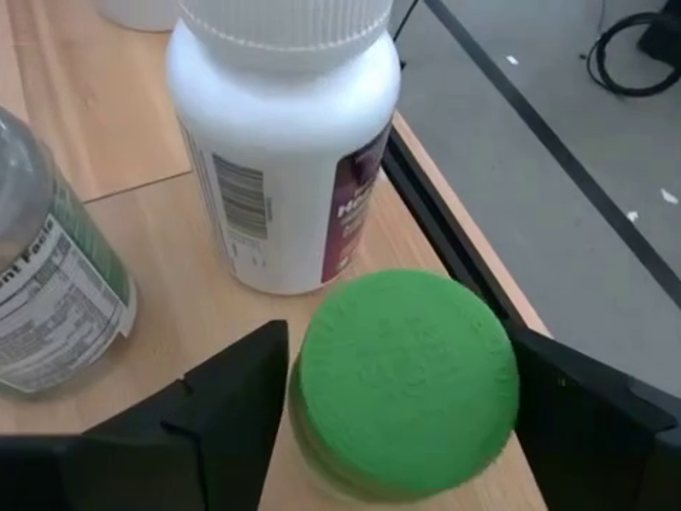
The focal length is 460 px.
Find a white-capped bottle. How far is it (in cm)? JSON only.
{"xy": [285, 64], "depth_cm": 10.2}
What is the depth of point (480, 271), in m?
0.217
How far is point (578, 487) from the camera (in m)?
0.074
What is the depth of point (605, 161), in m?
1.432
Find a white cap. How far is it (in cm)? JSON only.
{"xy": [278, 34], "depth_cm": 9.5}
